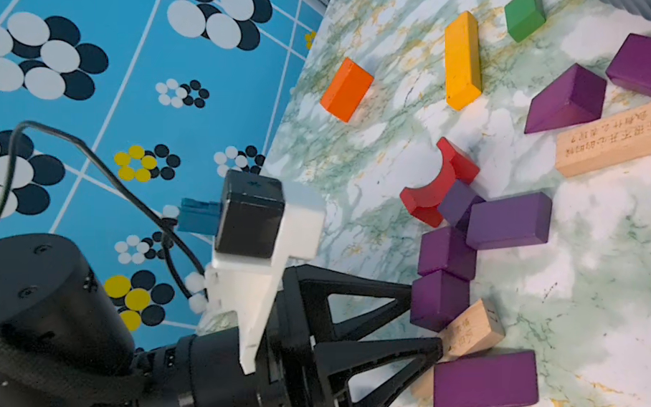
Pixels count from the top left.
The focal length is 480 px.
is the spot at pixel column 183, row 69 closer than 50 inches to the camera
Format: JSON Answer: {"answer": true}
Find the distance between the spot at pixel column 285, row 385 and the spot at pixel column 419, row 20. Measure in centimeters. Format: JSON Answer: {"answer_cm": 39.3}
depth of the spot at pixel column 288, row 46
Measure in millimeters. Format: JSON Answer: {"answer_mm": 840}
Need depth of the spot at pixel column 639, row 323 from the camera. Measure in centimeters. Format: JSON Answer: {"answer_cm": 20.7}
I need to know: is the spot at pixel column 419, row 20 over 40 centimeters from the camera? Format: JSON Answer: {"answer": true}
